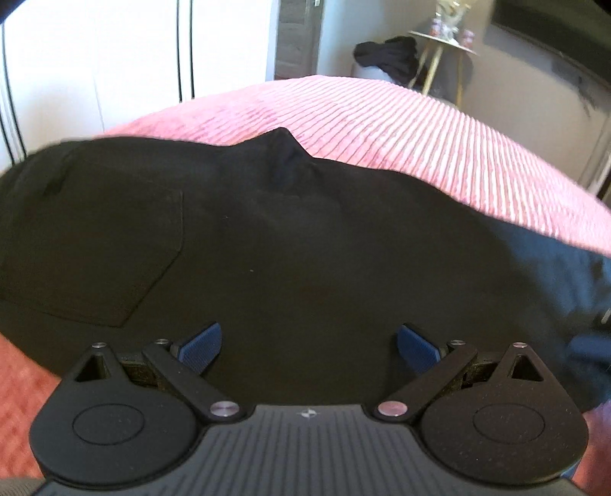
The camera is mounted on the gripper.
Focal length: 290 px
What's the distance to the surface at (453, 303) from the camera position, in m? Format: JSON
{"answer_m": 0.178}
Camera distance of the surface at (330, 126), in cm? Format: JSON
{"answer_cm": 38.3}
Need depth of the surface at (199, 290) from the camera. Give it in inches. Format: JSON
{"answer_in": 6.6}
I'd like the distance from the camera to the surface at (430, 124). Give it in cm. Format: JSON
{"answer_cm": 45.5}
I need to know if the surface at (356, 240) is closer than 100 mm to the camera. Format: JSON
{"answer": false}
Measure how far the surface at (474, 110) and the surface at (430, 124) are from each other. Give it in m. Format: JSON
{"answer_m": 1.557}
